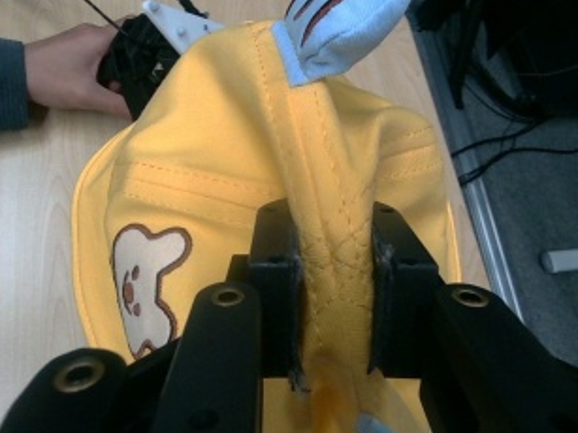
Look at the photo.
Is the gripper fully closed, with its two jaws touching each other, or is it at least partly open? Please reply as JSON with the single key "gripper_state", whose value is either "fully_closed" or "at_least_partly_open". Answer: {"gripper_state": "at_least_partly_open"}
In this picture, how far from the camera is the spot at [168, 270]? Reply in plain English. Answer: About 11.4 centimetres.
which one closer to camera, the hat at [206, 168] or the spot at [260, 57]? Reply in plain English. Answer: It looks like the spot at [260, 57] is nearer.
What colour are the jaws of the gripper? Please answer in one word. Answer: Black
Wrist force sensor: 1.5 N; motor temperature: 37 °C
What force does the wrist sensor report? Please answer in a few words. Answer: It reports 1.5 N.
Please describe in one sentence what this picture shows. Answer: A yellow fabric hat with a bear-like patch lies on a wooden-looking table, with part of its fabric between the jaws of a gripper and a person's hand visible at the upper left.
Which is at a greater distance from the camera, the spot at [490, 256] or the spot at [51, 138]? Reply in plain English. Answer: That's the spot at [490, 256].
